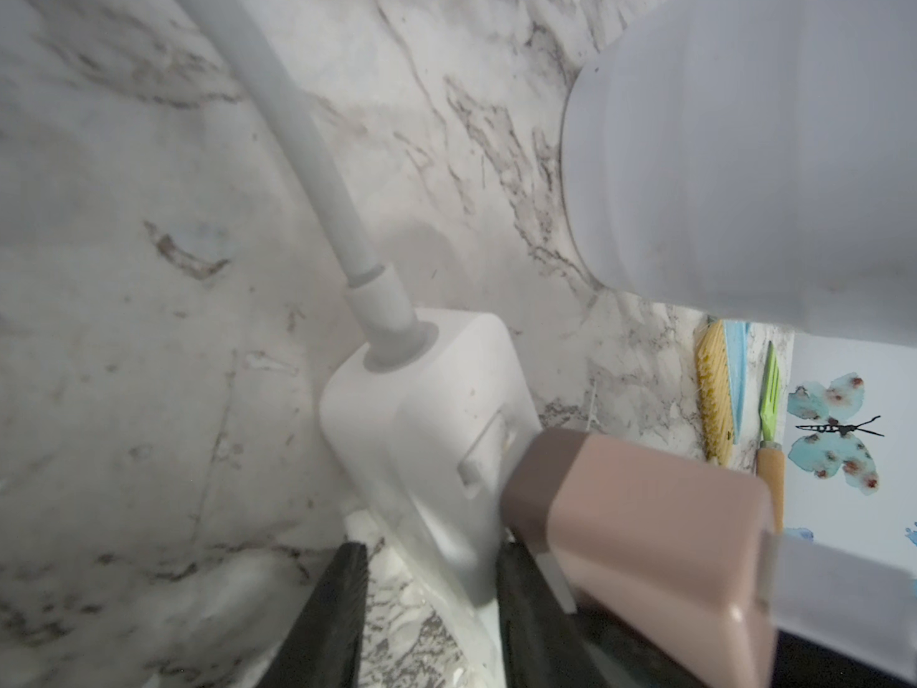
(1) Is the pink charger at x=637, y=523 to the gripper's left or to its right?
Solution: Right.
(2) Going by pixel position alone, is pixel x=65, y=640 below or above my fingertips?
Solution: Below.
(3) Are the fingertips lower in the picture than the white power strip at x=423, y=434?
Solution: Yes.
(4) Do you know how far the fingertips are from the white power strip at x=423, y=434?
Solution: 3.7 cm.
